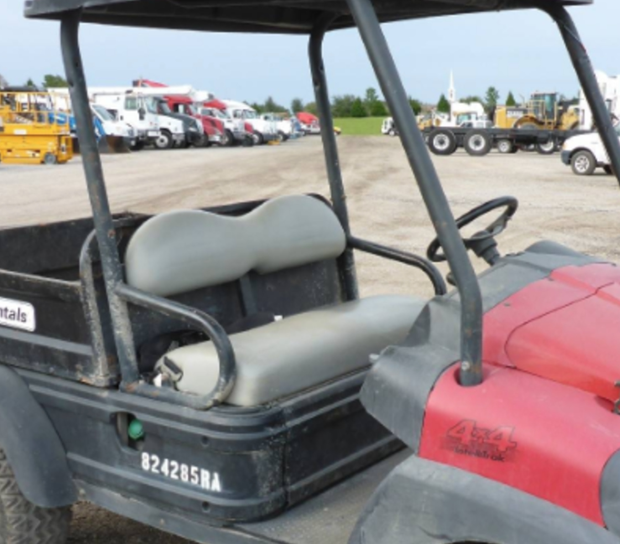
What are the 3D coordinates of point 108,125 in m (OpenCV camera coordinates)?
(-7.02, -5.05, 33.98)

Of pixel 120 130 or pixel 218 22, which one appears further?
pixel 120 130

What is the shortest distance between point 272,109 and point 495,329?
248 ft

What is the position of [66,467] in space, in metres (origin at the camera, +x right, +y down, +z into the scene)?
(-0.90, 0.72, 3.50)

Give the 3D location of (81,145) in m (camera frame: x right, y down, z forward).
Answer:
(-0.77, -0.42, 3.28)

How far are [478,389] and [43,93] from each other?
32280 mm

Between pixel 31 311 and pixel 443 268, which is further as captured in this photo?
pixel 443 268

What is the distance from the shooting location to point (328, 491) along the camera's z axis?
3.32m

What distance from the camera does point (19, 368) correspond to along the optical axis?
3.62 m

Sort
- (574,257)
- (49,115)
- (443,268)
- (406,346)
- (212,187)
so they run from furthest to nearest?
(49,115) → (212,187) → (443,268) → (574,257) → (406,346)

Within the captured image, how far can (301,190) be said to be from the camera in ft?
59.8

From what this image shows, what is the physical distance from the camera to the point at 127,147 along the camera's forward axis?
36.0 m

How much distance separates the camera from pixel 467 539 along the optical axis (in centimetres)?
244

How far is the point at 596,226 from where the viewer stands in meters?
13.9

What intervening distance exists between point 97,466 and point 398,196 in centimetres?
1505

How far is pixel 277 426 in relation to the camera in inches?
120

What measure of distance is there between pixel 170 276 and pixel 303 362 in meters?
0.56

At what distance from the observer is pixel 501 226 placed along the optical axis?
345 centimetres

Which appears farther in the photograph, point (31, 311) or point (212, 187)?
point (212, 187)

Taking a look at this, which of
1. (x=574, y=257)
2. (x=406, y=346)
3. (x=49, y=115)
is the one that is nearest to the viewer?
(x=406, y=346)

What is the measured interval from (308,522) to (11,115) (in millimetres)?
29477

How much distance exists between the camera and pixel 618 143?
3.69 metres

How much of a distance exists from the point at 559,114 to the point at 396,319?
1299 inches
